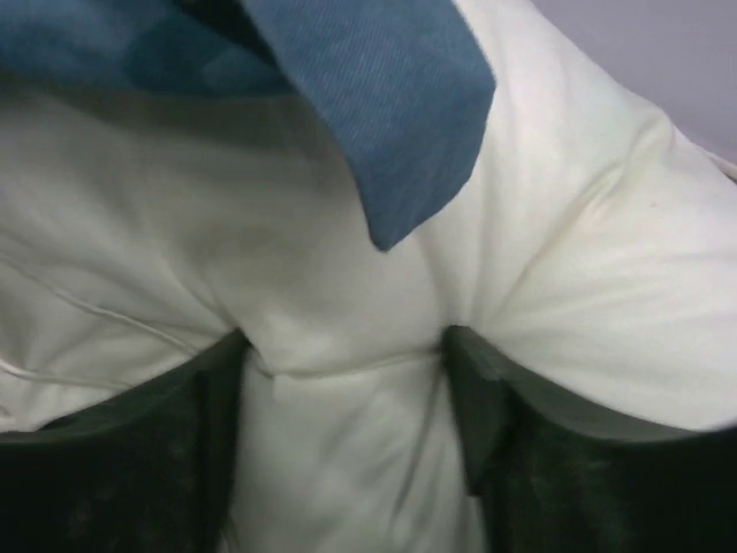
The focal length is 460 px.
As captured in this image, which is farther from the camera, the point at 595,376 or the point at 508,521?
the point at 595,376

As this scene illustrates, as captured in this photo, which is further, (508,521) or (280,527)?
(280,527)

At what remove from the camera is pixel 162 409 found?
3.25 inches

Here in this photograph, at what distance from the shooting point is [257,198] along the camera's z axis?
135 millimetres

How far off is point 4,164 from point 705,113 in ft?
1.878

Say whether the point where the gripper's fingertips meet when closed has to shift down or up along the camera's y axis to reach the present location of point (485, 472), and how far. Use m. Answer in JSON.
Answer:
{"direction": "down", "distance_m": 0.026}

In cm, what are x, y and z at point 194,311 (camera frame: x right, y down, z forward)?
(-5.1, 0.9, 13.0)

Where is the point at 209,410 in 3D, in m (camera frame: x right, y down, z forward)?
(-0.037, 0.030, 0.104)

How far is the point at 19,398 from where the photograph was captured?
0.425 ft

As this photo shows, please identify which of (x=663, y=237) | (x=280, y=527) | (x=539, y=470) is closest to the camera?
(x=539, y=470)

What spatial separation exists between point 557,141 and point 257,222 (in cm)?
11.0

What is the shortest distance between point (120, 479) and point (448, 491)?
8.9 cm

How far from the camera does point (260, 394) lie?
129mm

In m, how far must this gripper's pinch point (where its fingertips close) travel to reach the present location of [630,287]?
0.095

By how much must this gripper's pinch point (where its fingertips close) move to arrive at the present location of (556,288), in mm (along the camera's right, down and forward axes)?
(69, -15, 1)

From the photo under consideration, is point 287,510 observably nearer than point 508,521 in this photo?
No

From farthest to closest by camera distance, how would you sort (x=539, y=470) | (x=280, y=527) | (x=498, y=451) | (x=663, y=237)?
1. (x=663, y=237)
2. (x=280, y=527)
3. (x=498, y=451)
4. (x=539, y=470)

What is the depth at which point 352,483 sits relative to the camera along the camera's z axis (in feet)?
0.408

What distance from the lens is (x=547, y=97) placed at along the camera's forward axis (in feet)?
0.544

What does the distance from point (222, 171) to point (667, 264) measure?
15.0cm

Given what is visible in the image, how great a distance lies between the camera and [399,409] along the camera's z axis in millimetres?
131

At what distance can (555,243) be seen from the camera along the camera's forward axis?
15.5cm

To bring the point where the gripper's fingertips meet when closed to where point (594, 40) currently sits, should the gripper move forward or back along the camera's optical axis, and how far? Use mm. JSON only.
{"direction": "forward", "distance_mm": 315}

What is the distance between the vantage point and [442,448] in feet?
0.429

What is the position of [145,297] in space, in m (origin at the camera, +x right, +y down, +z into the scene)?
(-0.065, 0.006, 0.129)
